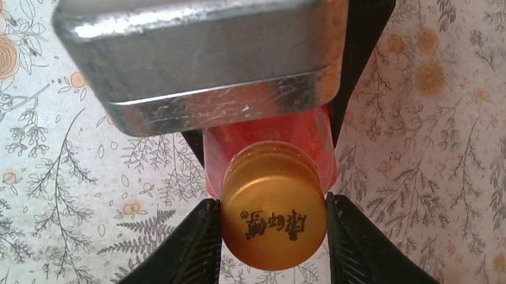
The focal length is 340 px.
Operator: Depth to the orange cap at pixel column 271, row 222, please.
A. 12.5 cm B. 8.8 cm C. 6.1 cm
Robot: B
